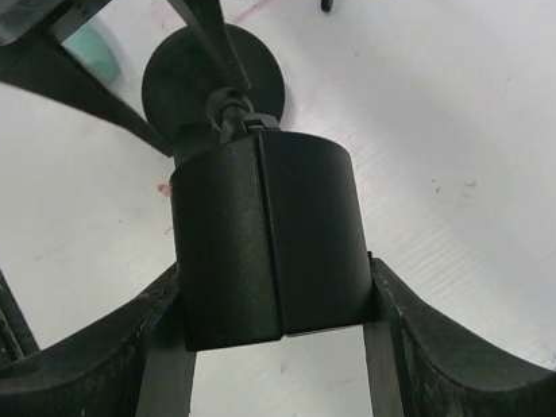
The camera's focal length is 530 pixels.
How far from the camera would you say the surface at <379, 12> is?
Roughly 43.9 cm.
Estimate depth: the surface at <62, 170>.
Somewhere near 47.3 cm.
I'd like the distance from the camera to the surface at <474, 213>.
That's 39.2 cm.
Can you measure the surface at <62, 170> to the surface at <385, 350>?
Around 43.0 cm, point to point.
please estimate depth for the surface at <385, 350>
Looks like 10.3 cm.
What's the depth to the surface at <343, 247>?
The depth is 11.4 cm.
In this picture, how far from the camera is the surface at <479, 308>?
Maybe 37.8 cm.
